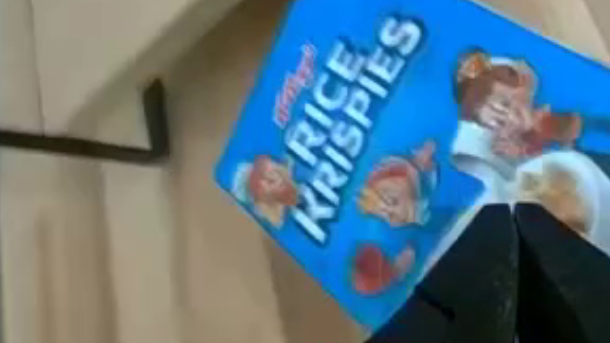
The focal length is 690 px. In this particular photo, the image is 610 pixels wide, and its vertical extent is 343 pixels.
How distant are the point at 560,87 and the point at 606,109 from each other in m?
0.010

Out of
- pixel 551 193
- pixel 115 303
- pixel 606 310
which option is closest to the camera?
pixel 606 310

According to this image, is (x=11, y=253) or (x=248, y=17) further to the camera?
(x=11, y=253)

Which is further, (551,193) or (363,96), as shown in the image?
(363,96)

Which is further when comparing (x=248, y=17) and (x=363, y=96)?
(x=248, y=17)

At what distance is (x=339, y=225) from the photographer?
161 millimetres

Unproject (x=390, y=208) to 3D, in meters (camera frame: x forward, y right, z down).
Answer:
(0.151, 0.019, 0.008)

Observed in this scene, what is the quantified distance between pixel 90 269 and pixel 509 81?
234 mm

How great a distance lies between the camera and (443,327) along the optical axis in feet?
0.217

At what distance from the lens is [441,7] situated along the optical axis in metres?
0.144

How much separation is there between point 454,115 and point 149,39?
117 mm

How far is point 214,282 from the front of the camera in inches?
10.18

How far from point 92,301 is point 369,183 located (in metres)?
0.194

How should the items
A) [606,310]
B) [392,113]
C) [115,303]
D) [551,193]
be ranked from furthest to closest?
[115,303], [392,113], [551,193], [606,310]

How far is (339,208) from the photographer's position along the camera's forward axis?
161 millimetres

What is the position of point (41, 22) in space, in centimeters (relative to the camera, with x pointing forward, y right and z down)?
(27.7, -9.6, -5.6)

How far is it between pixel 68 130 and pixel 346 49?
0.132m

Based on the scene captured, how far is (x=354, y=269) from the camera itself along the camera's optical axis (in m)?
0.157

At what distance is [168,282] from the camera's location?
0.278 metres

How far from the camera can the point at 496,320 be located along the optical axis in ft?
0.220

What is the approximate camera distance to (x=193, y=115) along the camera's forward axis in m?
0.281

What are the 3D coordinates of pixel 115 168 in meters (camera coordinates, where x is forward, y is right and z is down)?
(0.316, -0.078, -0.002)

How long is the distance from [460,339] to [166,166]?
0.237m
